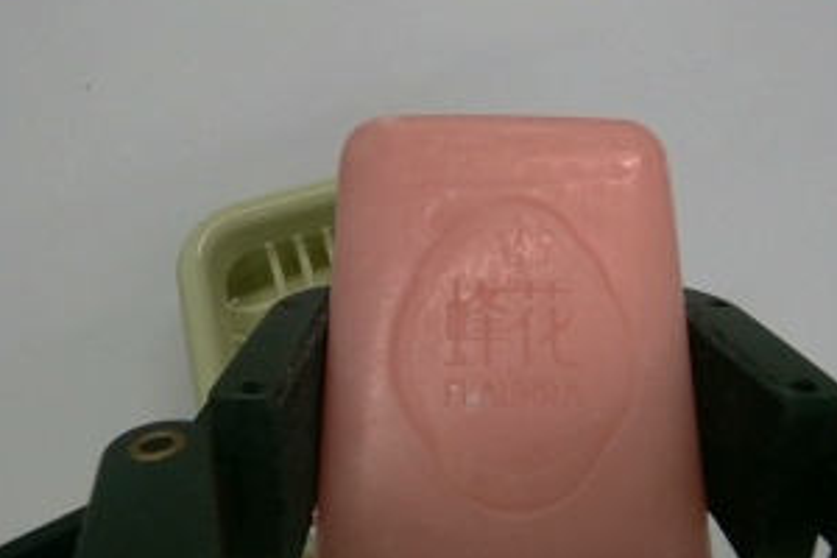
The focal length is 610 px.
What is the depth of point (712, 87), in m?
0.234
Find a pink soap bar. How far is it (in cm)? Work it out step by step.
Position in the image: (511, 492)
Opposite edges: (327, 373), (687, 373)
Span in the image = 687 - 327 = 360 px
Actual span: about 4.8 cm
Depth = focal length * actual span / span in the image = 610 * 4.8 / 360 = 8.1 cm
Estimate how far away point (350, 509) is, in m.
0.076
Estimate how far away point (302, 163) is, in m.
0.217
